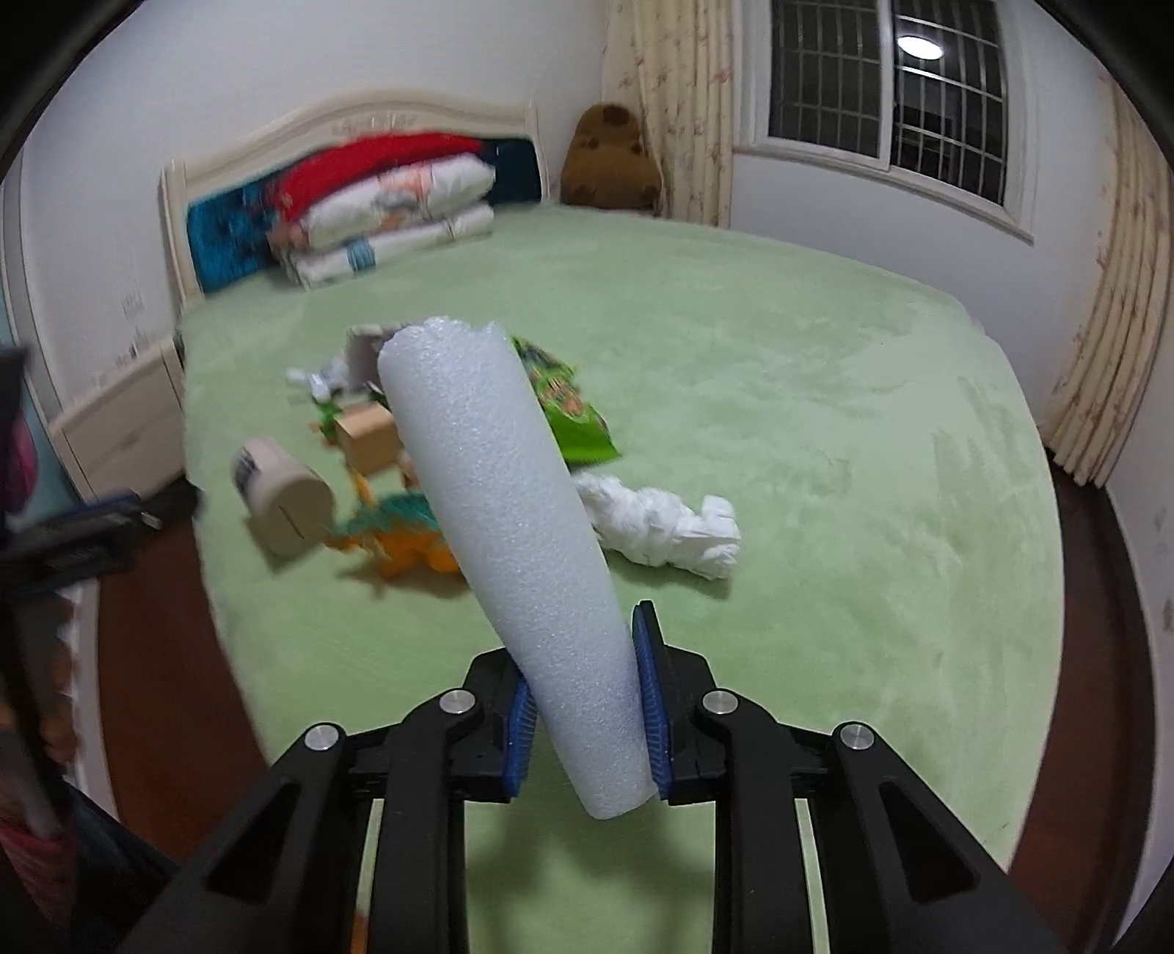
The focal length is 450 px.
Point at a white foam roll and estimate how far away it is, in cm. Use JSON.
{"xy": [507, 514], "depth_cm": 8.5}
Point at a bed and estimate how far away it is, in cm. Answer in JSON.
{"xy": [844, 456], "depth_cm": 28.1}
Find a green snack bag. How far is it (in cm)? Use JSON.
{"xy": [569, 408], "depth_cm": 25.9}
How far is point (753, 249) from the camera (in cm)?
100.9
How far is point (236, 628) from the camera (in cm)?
18.1
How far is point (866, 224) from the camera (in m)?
1.530
